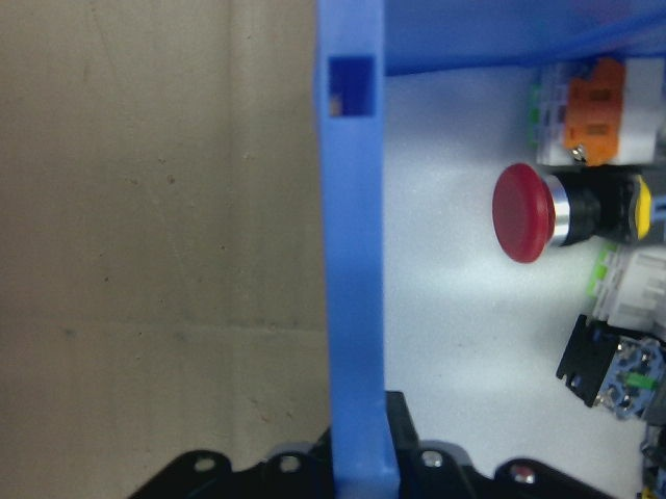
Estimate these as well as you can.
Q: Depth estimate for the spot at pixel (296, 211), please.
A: Approx. 244 millimeters.
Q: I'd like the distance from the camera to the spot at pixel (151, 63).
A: Approx. 227 millimeters.
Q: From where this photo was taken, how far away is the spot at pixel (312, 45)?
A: Approx. 226 millimeters.
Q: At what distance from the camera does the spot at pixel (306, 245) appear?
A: Approx. 249 millimeters.
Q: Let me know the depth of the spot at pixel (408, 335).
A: Approx. 253 millimeters.
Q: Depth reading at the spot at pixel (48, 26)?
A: Approx. 222 millimeters.
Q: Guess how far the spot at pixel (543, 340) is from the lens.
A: Approx. 255 millimeters.
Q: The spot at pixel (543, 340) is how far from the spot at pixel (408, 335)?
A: Approx. 72 millimeters.
